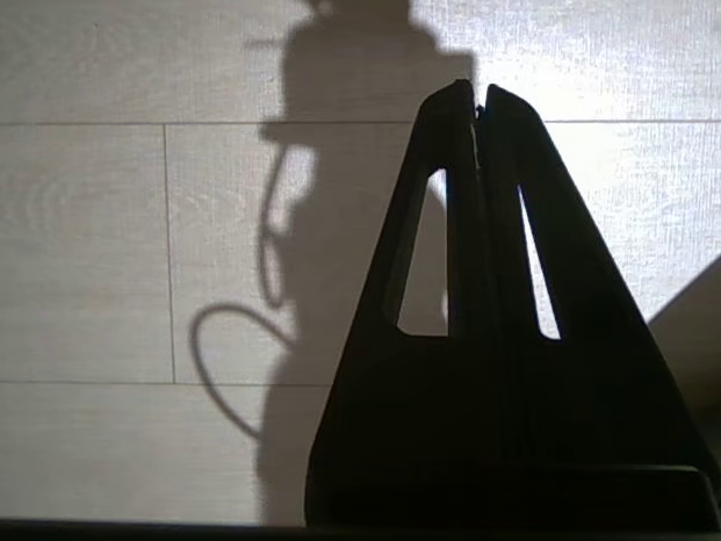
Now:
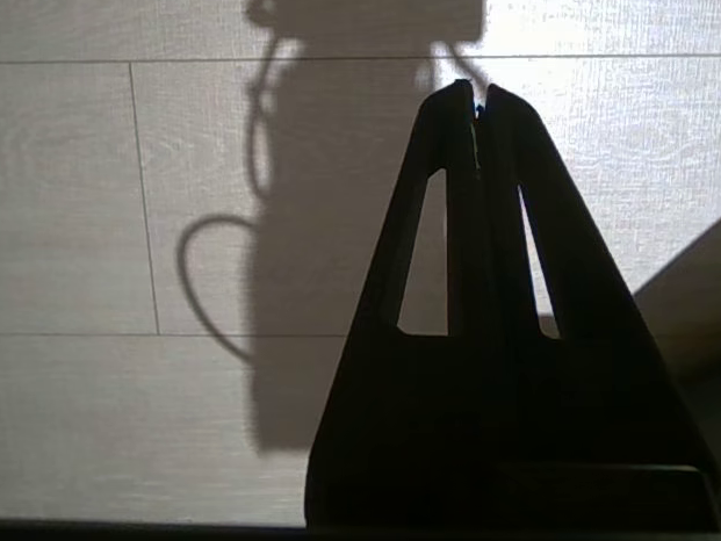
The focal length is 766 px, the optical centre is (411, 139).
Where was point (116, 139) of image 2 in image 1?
[147, 194]
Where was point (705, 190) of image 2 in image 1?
[685, 246]
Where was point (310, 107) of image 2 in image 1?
[324, 166]
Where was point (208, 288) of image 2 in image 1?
[223, 337]
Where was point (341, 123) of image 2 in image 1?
[352, 181]
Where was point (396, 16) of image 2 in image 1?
[403, 85]
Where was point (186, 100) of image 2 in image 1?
[212, 159]
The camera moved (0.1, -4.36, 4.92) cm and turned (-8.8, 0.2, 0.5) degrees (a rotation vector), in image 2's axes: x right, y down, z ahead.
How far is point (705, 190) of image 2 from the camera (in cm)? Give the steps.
In image 1: (685, 246)
Lens distortion: small
Corrected for the turn = (685, 246) rotated by (8.8, -0.2, -0.5) degrees = (680, 125)
Parallax in y = 125 - 190 = -65 px
Pixels from centre = 125 - 139 = -14 px
Depth = (focal length * move down - pixels from centre * move ahead) / parallax = (766 * (-4.36) - (-14) * 4.92) / (-65) = (-3339.76 - (-68.88)) / (-65) = -3270.88 / (-65) = 50.3 cm
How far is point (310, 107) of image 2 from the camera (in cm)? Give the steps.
In image 1: (324, 166)
Lens distortion: small
Corrected for the turn = (324, 166) rotated by (8.8, -0.2, -0.5) degrees = (320, 49)
Parallax in y = 49 - 107 = -58 px
Pixels from centre = 49 - 139 = -90 px
Depth = (focal length * move down - pixels from centre * move ahead) / parallax = (766 * (-4.36) - (-90) * 4.92) / (-58) = (-3339.76 - (-442.8)) / (-58) = -2896.96 / (-58) = 49.9 cm
